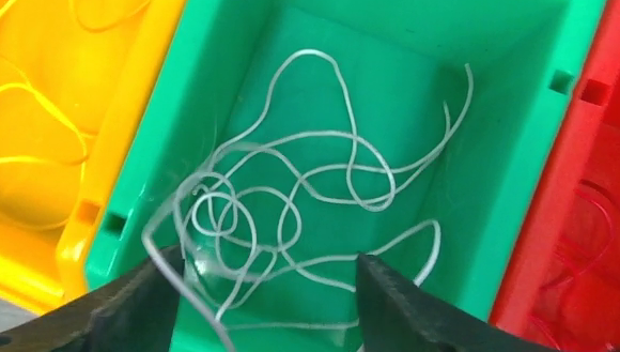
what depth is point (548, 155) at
147 millimeters
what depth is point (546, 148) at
145 millimeters
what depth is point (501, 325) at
139 millimeters
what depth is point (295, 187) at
216 millimeters
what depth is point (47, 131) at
214 millimeters
